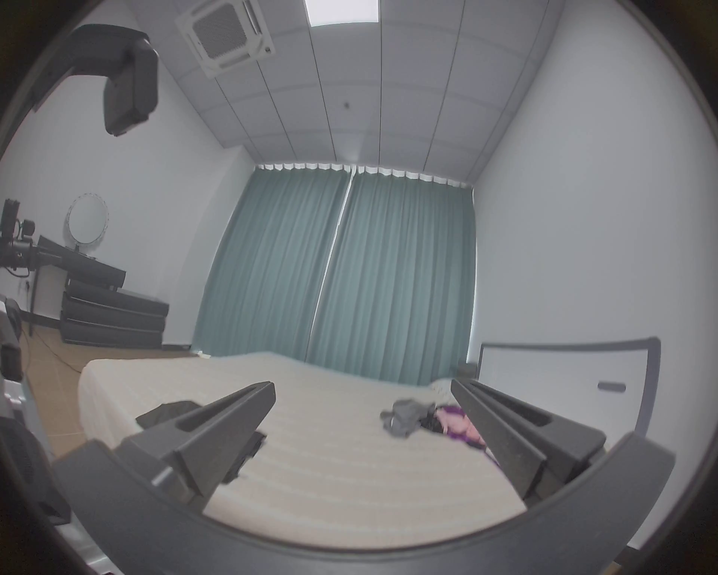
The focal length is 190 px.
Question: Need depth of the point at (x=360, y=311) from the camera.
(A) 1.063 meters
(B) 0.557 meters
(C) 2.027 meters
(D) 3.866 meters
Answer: C

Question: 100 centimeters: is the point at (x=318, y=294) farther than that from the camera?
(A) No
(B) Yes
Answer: B

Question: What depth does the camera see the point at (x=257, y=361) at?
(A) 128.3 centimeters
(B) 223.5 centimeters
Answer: A

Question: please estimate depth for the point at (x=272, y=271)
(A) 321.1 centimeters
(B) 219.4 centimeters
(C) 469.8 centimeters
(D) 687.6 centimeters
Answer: B

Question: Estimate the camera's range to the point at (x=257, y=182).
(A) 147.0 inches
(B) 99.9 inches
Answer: B

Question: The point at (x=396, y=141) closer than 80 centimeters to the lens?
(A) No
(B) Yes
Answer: A

